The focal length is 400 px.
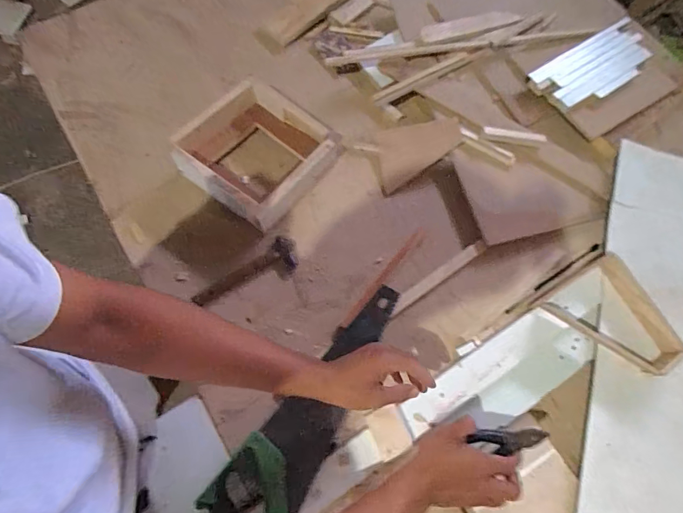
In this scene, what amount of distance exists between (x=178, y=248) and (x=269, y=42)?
50.0cm

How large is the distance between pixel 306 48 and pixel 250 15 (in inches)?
5.49

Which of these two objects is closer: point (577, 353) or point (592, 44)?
point (577, 353)

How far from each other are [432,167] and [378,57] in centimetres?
25.6

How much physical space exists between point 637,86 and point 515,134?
10.83 inches

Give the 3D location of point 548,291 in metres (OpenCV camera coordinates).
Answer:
(0.366, 0.061, 0.706)

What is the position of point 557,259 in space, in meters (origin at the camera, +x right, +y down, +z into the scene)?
(0.392, 0.005, 0.724)

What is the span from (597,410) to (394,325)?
1.139ft

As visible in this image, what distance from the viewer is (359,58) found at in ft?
2.678

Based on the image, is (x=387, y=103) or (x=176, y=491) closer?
(x=176, y=491)

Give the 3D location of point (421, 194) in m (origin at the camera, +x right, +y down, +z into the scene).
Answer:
(0.150, -0.115, 0.750)

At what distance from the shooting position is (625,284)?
2.152ft

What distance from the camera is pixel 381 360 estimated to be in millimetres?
506

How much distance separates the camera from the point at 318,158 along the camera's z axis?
2.335 feet

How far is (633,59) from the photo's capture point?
803mm

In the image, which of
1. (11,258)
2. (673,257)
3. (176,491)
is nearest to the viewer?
(11,258)

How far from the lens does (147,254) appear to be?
717 mm

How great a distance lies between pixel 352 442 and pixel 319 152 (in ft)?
1.553

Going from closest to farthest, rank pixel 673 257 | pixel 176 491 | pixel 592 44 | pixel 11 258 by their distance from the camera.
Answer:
pixel 11 258 → pixel 176 491 → pixel 673 257 → pixel 592 44

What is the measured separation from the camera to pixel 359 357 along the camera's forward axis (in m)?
0.513

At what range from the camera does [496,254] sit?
71.9 cm

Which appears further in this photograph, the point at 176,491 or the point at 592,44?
the point at 592,44

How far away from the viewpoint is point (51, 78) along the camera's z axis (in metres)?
0.867
